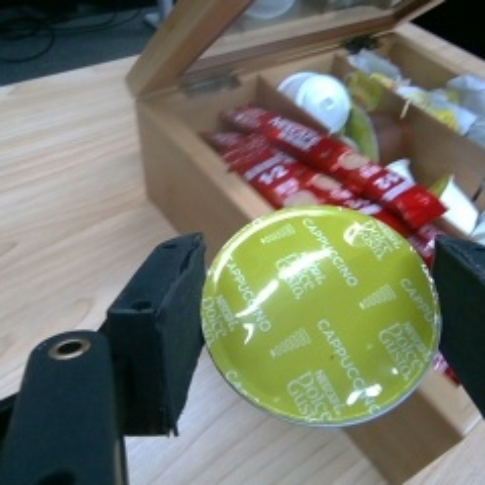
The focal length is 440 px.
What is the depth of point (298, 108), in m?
0.263
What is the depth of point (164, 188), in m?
0.268
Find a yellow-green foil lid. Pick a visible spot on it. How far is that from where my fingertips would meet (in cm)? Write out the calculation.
Where the fingertips would meet: at (312, 271), depth ~ 11.4 cm
Yellow-green foil lid: at (320, 302), depth ~ 8.6 cm
Forward = object depth - fingertip depth = 8.6 - 11.4 = -2.8 cm
Right of the fingertips ~ -0.1 cm
Down from the fingertips ~ 0.4 cm
Total distance = sqrt(forward**2 + right**2 + down**2) = sqrt((-2.8)**2 + (-0.1)**2 + 0.4**2) = 2.8 cm
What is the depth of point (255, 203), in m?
0.202
